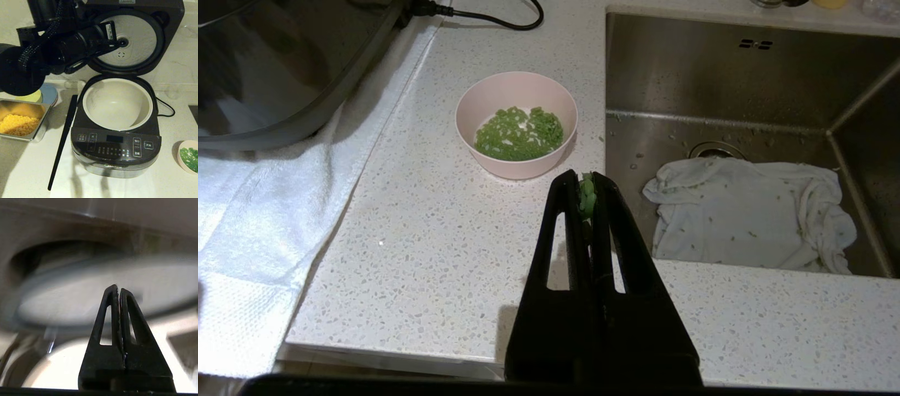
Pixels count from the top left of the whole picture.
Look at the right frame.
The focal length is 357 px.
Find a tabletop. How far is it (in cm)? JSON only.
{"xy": [417, 265], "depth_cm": 30.0}
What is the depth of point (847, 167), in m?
0.611
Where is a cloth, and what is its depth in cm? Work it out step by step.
Position in the image: (751, 215)
Edge pixels: (658, 205), (853, 221)
Size in pixels = sqrt((853 - 658)^2 + (221 - 205)^2) = 196 px
Real size: about 31.1 cm
Distance = focal length * real size / size in pixels = 357 * 31.1 / 196 = 56.6 cm
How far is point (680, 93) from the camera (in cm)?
60.7
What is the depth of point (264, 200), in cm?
32.3
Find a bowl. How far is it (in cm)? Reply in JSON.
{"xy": [516, 124], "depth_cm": 37.8}
